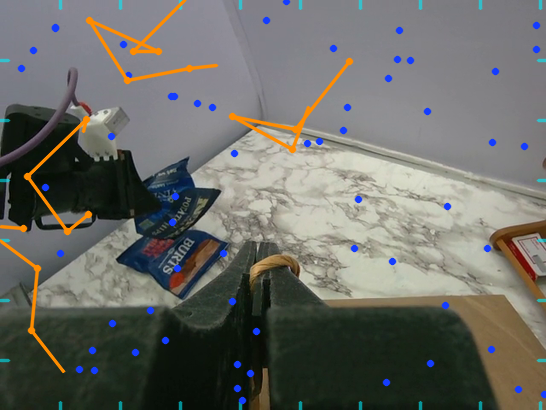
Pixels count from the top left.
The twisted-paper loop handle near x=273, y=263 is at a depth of 11.2 cm.
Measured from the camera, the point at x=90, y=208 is 44.3 cm away.
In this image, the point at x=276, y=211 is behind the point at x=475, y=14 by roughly 20.2 cm.
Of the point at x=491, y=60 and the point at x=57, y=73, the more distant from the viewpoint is the point at x=57, y=73.
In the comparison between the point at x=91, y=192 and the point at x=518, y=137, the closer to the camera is the point at x=91, y=192.
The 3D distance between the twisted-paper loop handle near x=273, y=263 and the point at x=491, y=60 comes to 58.1 cm.
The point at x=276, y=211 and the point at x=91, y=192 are 35.9 cm apart.
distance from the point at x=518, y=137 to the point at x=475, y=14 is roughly 21.2 cm
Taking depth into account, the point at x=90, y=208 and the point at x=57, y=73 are 36.1 cm apart.
